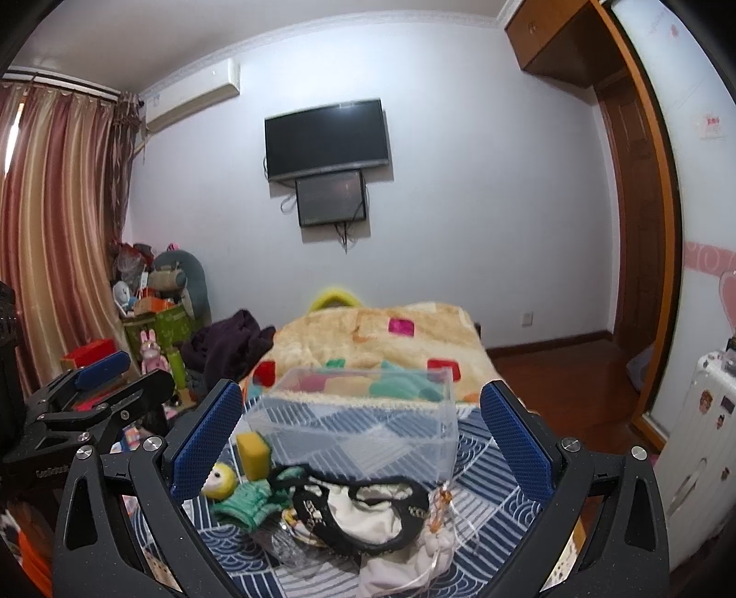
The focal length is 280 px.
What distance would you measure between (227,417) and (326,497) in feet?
0.539

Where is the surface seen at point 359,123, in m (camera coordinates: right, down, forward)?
(-0.002, -1.043, 1.390)

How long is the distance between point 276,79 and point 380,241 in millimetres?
1345

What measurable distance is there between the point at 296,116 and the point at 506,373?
2.021m

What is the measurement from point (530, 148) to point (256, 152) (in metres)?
1.764

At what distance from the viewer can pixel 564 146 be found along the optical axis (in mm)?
1348

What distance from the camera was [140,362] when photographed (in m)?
1.443

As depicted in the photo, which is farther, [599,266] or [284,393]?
[599,266]

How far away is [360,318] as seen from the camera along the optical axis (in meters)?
0.958

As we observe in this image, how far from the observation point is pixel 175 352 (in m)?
0.996

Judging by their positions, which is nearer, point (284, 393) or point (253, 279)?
point (284, 393)

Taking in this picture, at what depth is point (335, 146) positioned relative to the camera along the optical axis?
143.6 cm

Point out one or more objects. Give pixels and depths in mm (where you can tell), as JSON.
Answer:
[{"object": "white suitcase", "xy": [699, 451]}, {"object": "small white drawstring bag", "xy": [414, 557]}, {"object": "pouch", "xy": [368, 511], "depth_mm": 207}]

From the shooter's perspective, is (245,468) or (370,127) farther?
(370,127)

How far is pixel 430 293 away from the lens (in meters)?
1.686

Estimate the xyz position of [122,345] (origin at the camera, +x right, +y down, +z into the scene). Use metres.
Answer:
(-1.521, 0.252, 1.341)

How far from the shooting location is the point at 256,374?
80.4 centimetres

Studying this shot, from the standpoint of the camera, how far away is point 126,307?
55.49 inches
